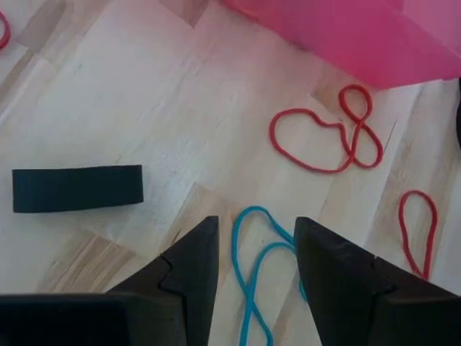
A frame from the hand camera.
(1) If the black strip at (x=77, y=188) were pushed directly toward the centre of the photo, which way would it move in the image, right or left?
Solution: right
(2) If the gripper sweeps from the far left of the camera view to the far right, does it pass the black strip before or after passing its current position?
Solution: before
